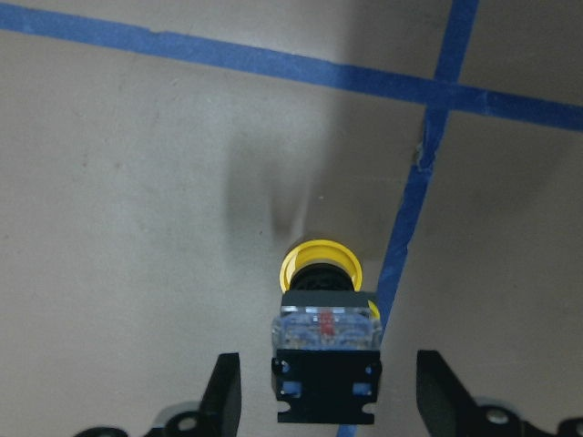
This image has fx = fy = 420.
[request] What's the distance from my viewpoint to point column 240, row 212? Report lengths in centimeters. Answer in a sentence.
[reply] In camera coordinates, point column 240, row 212 has a depth of 19.4cm.
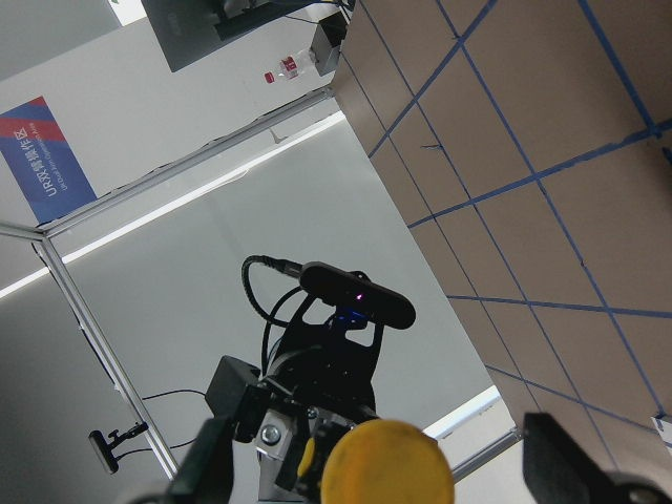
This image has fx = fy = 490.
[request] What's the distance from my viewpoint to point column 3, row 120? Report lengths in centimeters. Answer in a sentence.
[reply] In camera coordinates, point column 3, row 120 has a depth of 240.8cm.
